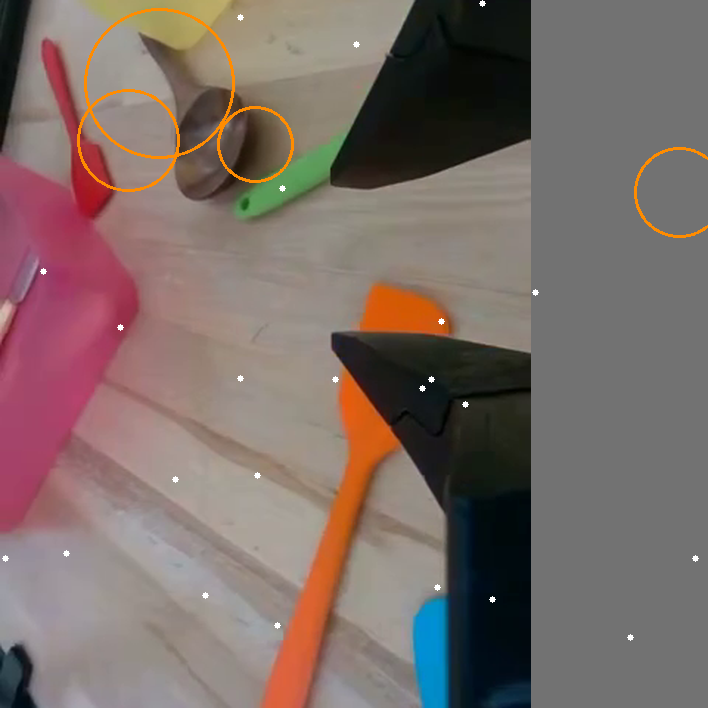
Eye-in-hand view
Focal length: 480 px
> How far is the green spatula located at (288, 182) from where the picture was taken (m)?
0.220 metres
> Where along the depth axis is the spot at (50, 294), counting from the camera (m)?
0.263 metres
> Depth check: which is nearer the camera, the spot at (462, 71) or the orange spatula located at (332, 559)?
the spot at (462, 71)
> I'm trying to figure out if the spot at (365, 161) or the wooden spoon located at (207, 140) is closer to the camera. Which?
the spot at (365, 161)
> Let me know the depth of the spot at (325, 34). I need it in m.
0.218 metres
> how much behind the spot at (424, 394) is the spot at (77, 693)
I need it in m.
0.254 metres
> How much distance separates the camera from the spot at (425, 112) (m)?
0.069 metres
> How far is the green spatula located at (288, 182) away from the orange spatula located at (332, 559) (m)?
0.166 metres
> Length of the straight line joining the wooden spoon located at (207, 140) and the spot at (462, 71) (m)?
0.213 metres
